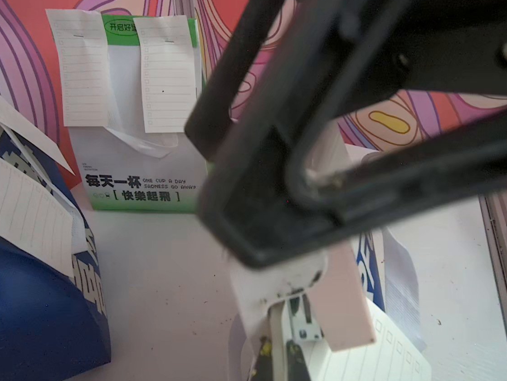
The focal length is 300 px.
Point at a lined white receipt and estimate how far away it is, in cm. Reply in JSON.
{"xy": [163, 33], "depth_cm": 40.2}
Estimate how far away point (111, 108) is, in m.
0.422
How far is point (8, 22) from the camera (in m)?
0.442
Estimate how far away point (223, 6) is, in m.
0.711
